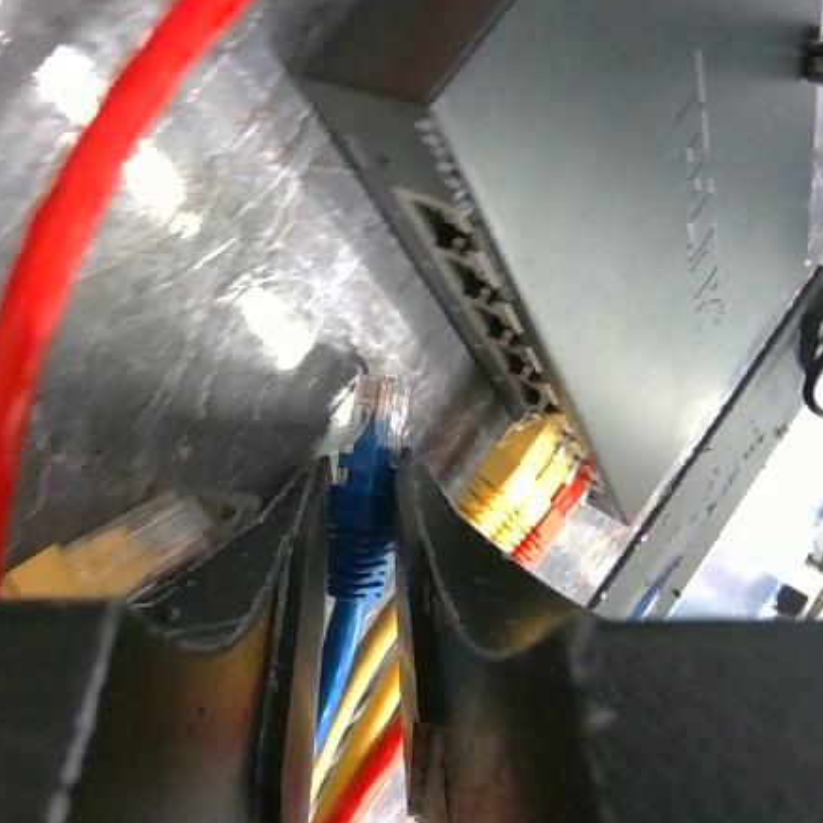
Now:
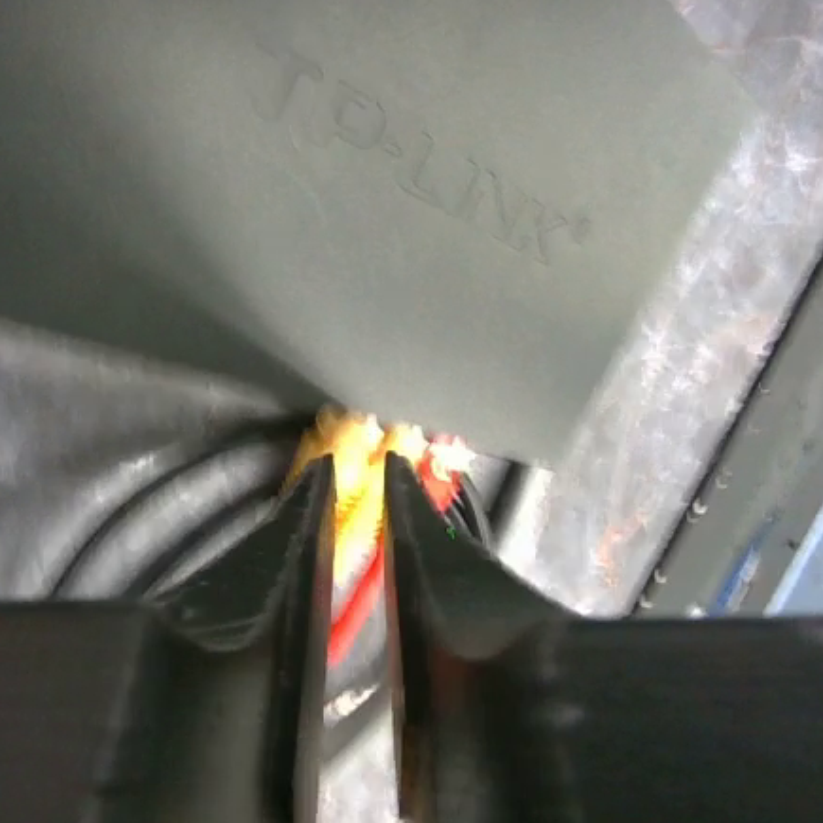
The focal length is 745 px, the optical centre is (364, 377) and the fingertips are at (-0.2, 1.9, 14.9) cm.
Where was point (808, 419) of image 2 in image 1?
[717, 483]
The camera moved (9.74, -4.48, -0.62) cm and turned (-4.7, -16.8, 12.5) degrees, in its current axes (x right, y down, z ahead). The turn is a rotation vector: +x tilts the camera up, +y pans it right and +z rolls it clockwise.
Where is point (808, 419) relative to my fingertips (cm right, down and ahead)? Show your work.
Same point in image 1: (717, 483)
Lens distortion: small
Corrected for the turn = (717, 483) rotated by (4.7, 16.8, -12.5) degrees = (1046, 315)
Shift in x = 1046 - 808 = 238 px
Pixels from centre = 1046 - 364 = 682 px
Depth = (focal length * move right - pixels from centre * move ahead) / shift = (745 * 9.74 - 682 * (-0.62)) / 238 = (7256.3 - (-422.84)) / 238 = 7679.14 / 238 = 32.3 cm
Right of the camera ≈ 19.5 cm
Down from the camera ≈ 1.8 cm
Offset = (right, down, depth) - fingertips = (19.5, 1.8, 32.3) - (-0.2, 1.9, 14.9) = (19.7, -0.1, 17.4) cm
If I closed now, would that point be between the fingertips? no
